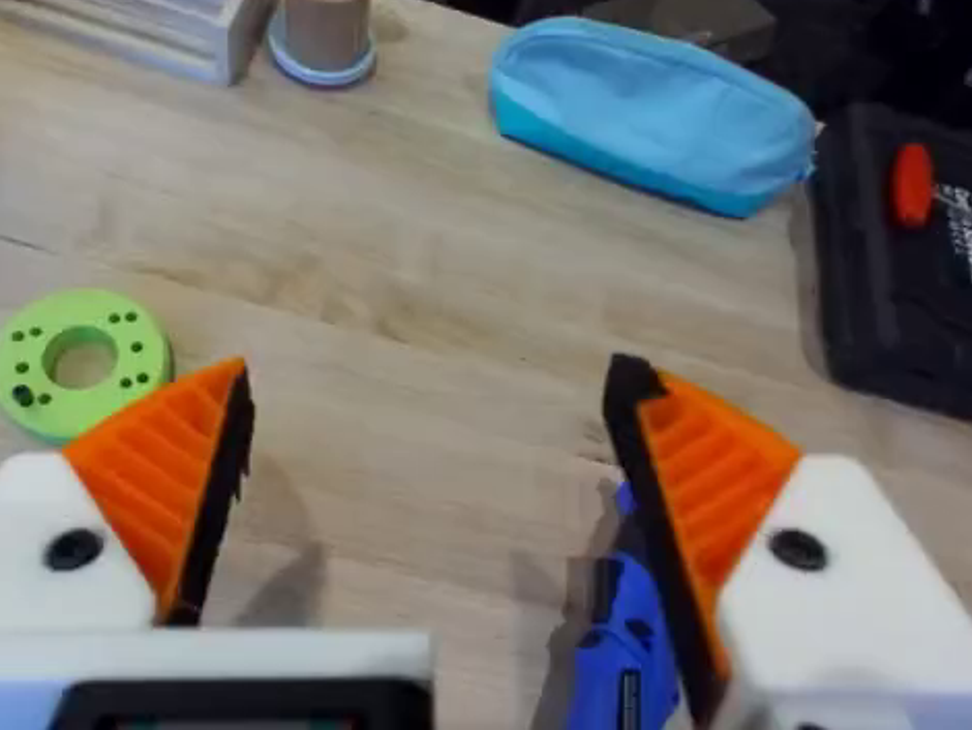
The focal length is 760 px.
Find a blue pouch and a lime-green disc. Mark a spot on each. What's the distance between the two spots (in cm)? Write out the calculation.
Blue pouch: at (656, 110), depth ~ 52.5 cm
Lime-green disc: at (79, 358), depth ~ 41.9 cm
Difference in the image plane ~ 39.2 cm
Depth difference = 52.5 - 41.9 = 10.6 cm
Straight-line distance = sqrt(difference in the image plane**2 + depth difference**2) = sqrt(39.2**2 + 10.6**2) = 40.6 cm
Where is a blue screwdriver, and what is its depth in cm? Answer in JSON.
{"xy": [627, 627], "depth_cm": 38.7}
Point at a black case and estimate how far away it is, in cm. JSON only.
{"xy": [946, 255], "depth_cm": 51.6}
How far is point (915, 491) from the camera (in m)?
0.500
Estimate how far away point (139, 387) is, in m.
0.402
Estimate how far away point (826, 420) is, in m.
0.511
